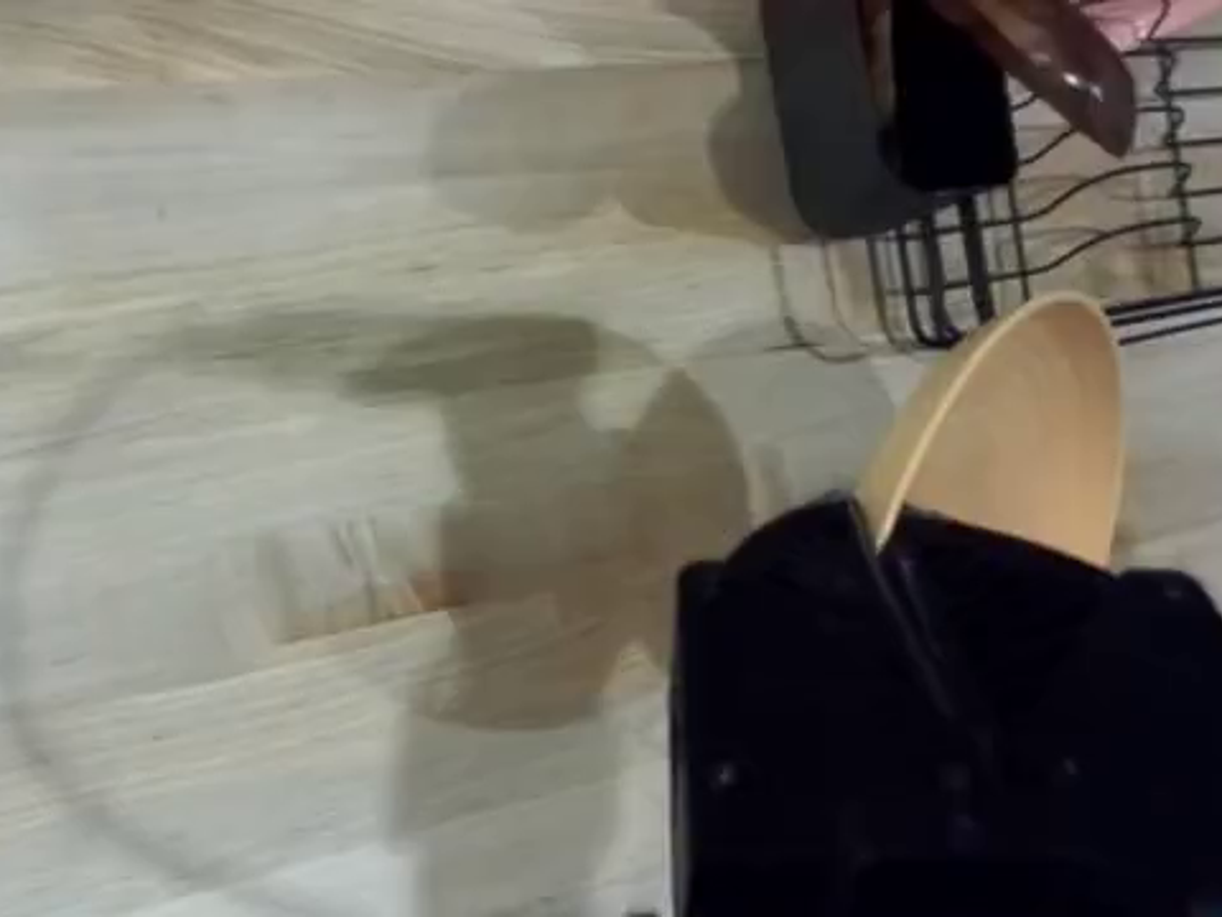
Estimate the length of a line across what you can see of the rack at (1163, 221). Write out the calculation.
Physical span ≈ 15.5 cm
Edge pixels: (1131, 54), (1185, 329)
Apparent span = √((1185 − 1131)² + (329 − 54)²) = 280 px
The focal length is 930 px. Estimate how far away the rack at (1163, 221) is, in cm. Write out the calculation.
Distance from the camera = focal length × physical span ÷ apparent span = 930 × 15.5 ÷ 280 = 51.5 cm
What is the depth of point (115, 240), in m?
0.36
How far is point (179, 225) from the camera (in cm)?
37.1
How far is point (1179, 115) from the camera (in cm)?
52.1
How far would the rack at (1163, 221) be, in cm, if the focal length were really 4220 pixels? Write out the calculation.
Distance from the camera = focal length × physical span ÷ apparent span = 4220 × 15.5 ÷ 280 = 233.6 cm
